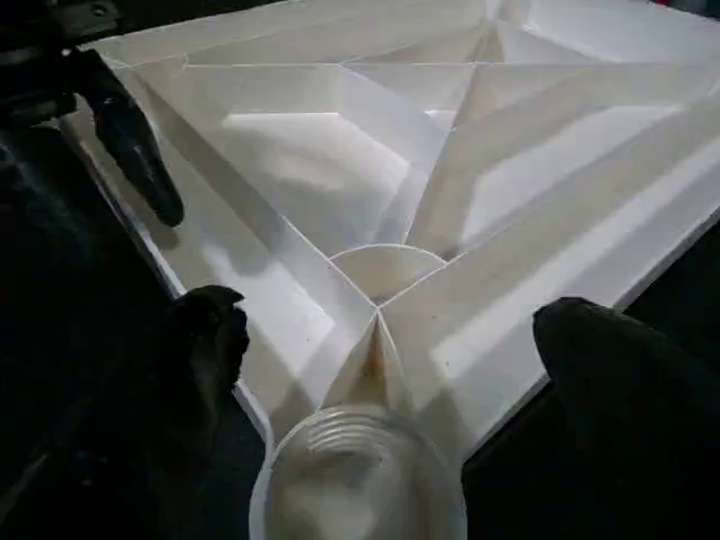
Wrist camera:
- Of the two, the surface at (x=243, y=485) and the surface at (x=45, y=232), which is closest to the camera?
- the surface at (x=243, y=485)
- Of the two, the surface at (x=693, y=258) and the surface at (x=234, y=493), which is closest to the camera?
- the surface at (x=234, y=493)
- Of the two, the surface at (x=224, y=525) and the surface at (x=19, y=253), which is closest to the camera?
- the surface at (x=224, y=525)
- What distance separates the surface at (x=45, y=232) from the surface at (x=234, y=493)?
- 16.4 centimeters
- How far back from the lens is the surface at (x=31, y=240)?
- 21.2 centimeters
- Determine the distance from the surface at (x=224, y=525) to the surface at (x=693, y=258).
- 25.0 centimeters
